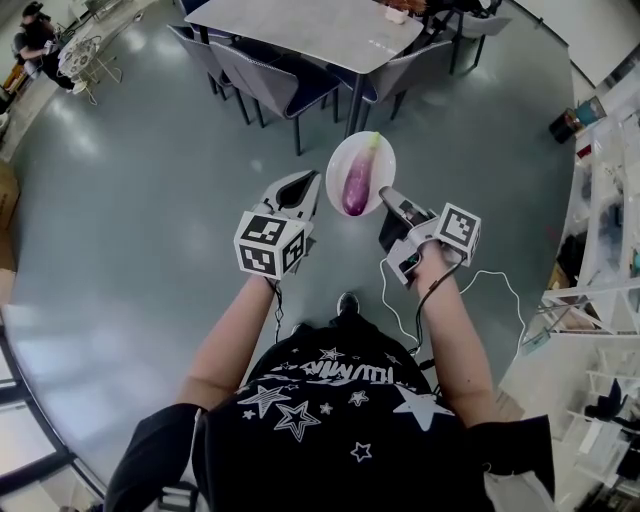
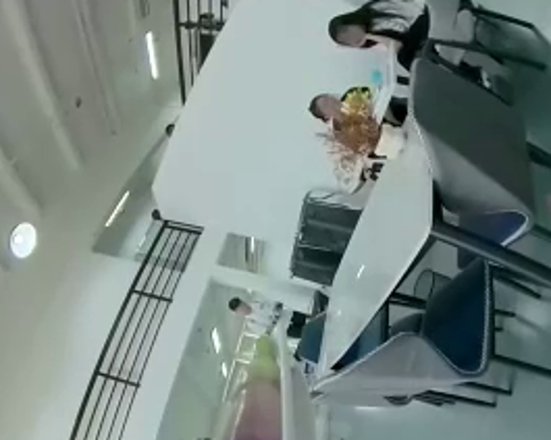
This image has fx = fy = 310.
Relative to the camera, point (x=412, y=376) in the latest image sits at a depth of 66.2cm.
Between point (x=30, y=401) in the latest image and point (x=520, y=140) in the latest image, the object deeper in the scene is point (x=30, y=401) in the latest image.
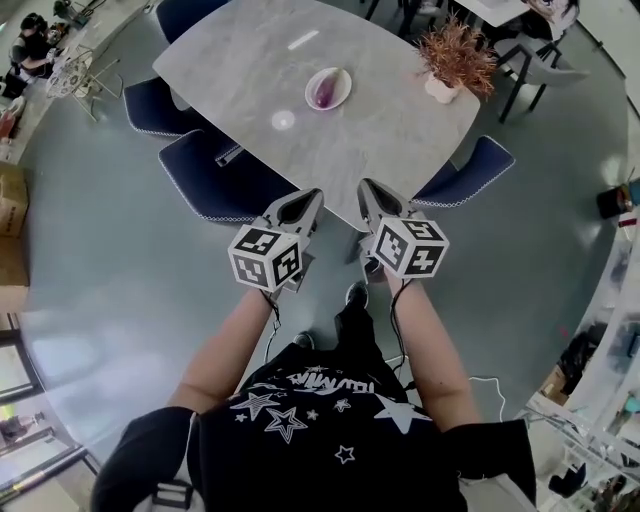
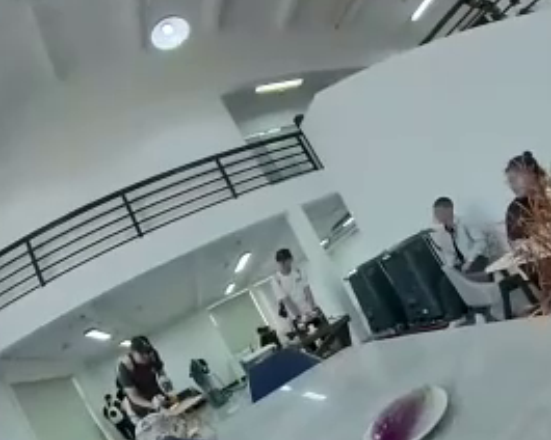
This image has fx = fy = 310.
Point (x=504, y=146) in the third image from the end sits 61.4cm from the camera.
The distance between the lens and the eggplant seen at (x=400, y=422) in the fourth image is 34.7cm.
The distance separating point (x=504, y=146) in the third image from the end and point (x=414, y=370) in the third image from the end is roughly 56.2cm.
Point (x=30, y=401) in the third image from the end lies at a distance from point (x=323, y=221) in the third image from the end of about 402.7cm.
